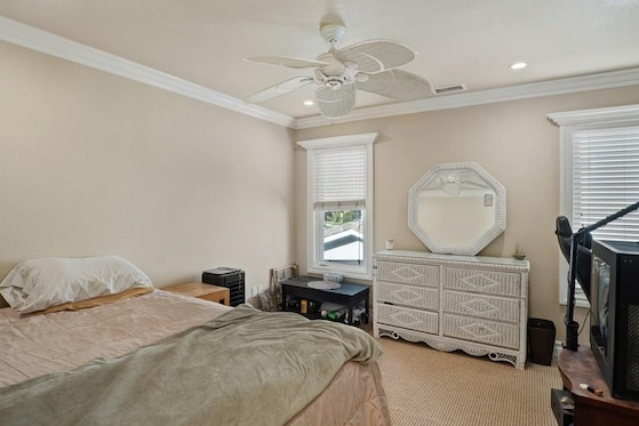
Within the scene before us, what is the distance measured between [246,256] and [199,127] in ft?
5.23

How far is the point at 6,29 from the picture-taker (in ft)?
7.42

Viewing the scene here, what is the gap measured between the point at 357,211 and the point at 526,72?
2316mm

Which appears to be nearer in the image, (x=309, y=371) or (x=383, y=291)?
(x=309, y=371)

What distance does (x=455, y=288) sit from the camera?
3.32 metres

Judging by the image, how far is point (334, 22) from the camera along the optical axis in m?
2.24

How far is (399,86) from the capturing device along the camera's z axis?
2.32 meters

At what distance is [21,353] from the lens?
1.50m

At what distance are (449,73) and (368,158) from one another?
1.41 metres

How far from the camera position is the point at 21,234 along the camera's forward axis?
92.1 inches

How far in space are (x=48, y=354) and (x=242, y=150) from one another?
296cm

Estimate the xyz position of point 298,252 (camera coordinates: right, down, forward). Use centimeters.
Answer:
(-30, 58, 487)

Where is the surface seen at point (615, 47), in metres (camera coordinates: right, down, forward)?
(2.25, -1.26, 2.60)

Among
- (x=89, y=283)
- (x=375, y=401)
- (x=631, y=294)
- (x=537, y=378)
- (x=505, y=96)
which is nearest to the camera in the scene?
(x=631, y=294)

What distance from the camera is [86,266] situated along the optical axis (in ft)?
7.85

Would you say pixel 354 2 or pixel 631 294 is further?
pixel 354 2

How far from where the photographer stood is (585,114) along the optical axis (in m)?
3.14

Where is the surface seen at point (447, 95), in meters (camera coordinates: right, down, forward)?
(1.40, -1.29, 3.71)

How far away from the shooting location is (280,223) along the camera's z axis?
4.65 metres

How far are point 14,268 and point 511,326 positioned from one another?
12.9ft

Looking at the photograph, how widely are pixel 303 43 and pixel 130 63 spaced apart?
1556 mm

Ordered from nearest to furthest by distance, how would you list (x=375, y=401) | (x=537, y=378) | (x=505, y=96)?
(x=375, y=401) < (x=537, y=378) < (x=505, y=96)

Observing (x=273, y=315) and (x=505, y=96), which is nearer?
(x=273, y=315)
